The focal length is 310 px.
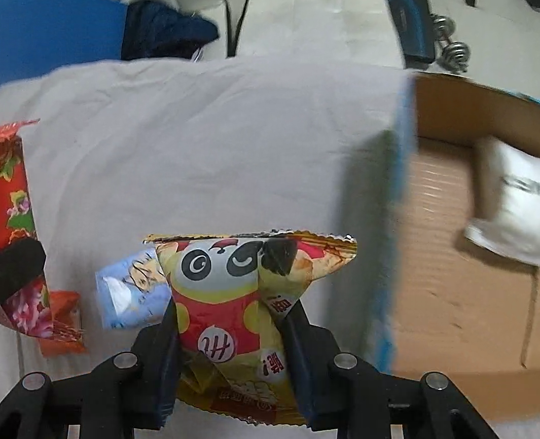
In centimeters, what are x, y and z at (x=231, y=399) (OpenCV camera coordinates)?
(-1.1, 5.9, 9.1)

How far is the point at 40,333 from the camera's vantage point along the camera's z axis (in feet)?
0.472

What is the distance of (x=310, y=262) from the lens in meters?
0.094

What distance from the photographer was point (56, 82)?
1.242 feet

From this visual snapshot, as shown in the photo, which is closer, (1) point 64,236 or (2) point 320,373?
(2) point 320,373

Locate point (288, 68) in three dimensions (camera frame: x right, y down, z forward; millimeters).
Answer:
(25, -170, 326)

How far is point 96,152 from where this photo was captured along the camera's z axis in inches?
13.77

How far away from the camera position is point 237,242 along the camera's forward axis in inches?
3.75

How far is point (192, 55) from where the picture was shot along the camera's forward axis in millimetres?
710

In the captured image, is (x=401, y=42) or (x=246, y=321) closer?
(x=246, y=321)

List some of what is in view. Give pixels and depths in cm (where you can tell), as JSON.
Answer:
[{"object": "light blue packet", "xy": [129, 287], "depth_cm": 29.6}, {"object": "orange packet", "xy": [61, 323], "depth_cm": 29.3}, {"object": "yellow panda snack bag", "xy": [236, 298], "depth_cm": 8.8}, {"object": "blue mat", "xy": [34, 28], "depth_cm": 44.5}, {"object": "open cardboard box", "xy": [490, 282], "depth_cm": 26.1}, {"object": "white bag", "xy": [515, 200]}]

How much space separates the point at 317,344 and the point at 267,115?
0.278 meters

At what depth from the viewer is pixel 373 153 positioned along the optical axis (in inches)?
11.69

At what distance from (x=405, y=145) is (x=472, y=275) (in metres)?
0.169

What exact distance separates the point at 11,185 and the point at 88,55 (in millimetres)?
666

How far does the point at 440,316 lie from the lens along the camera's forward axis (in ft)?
0.868

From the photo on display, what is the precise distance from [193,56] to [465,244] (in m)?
0.736

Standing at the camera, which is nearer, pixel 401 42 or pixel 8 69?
pixel 8 69
